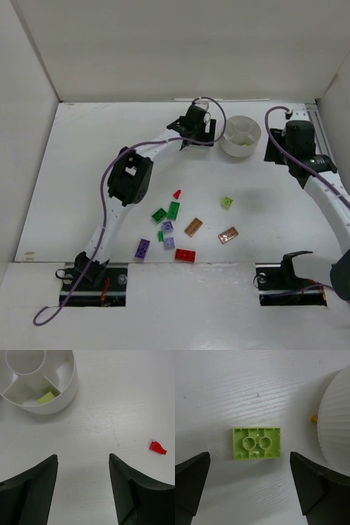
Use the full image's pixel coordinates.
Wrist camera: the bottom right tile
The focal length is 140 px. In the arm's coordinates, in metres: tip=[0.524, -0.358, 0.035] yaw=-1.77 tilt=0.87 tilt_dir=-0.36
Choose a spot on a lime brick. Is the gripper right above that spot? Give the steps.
Lime brick: at (256, 443)
Going straight down, the gripper lands at: (248, 455)
Offset right in the image ~ 0.005 m
Offset up in the image ~ 0.013 m
Image right, in the arm's axes = (cos(yaw), sin(yaw)) = (cos(-1.77), sin(-1.77)) = (-0.198, -0.980)
Image up, in the arm's axes = (-sin(yaw), cos(yaw)) = (0.980, -0.198)
Move = offset right * image right + offset up * image up = 0.005 * (-0.198, -0.980) + 0.013 * (0.980, -0.198) = (0.012, -0.007) m
New position = tip + move = (0.524, -0.358) + (0.012, -0.007) = (0.536, -0.365) m
Length of the move = sqrt(0.012**2 + (-0.007)**2) = 0.014 m
Lined up (within 0.02 m)? 0.014 < 0.02, so yes
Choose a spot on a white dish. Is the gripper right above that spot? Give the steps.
White dish: at (348, 423)
Going straight down, the gripper lands at: (248, 455)
Offset right in the image ~ 0.069 m
Offset up in the image ~ 0.030 m
Image right, in the arm's axes = (cos(yaw), sin(yaw)) = (cos(-1.77), sin(-1.77)) = (-0.198, -0.980)
Image up, in the arm's axes = (-sin(yaw), cos(yaw)) = (0.980, -0.198)
Move = offset right * image right + offset up * image up = 0.069 * (-0.198, -0.980) + 0.030 * (0.980, -0.198) = (0.016, -0.074) m
New position = tip + move = (0.524, -0.358) + (0.016, -0.074) = (0.540, -0.432) m
Length of the move = sqrt(0.016**2 + (-0.074)**2) = 0.076 m
Lined up (within 0.02 m)? 0.076 >= 0.02, so no
